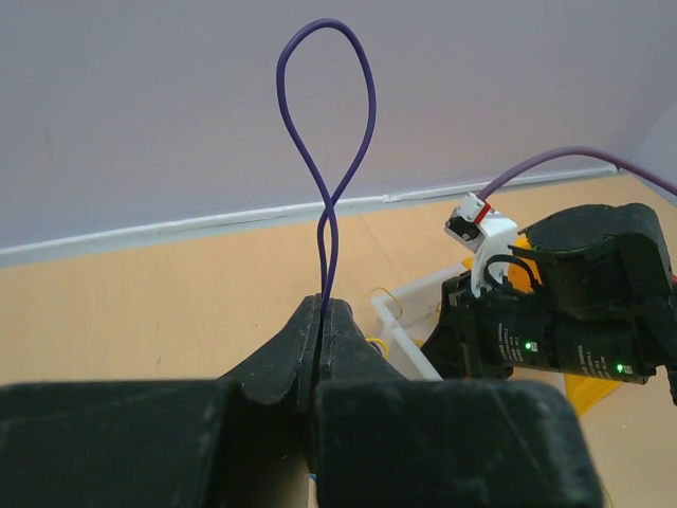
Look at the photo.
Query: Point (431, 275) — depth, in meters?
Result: roughly 0.429 meters
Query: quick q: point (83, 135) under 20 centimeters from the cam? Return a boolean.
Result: false
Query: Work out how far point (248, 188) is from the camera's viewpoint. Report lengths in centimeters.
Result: roughly 53.2 centimeters
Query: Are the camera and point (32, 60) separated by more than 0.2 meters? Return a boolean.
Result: true
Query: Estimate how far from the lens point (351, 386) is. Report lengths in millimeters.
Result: roughly 33 millimeters
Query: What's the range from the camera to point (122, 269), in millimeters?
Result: roughly 459 millimeters
